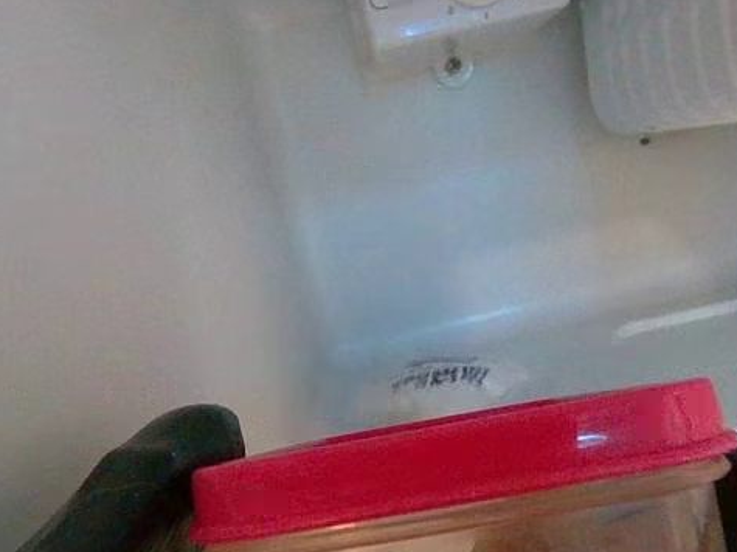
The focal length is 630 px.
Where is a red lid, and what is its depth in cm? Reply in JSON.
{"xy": [466, 459], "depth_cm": 6.2}
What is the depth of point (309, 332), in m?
0.29
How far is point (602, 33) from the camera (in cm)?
25.0
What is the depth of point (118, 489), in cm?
7.0
